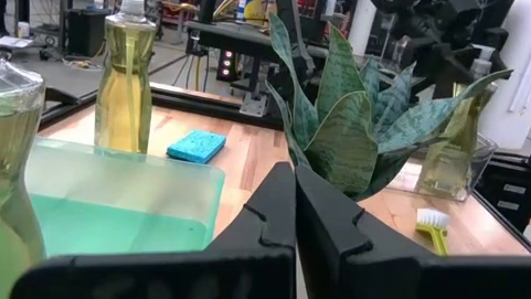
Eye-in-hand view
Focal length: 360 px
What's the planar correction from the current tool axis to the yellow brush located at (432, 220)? 20.8 cm to the right, then 22.9 cm down
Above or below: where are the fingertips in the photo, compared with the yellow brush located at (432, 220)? above
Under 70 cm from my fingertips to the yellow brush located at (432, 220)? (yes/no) yes
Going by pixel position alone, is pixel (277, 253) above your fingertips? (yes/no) no
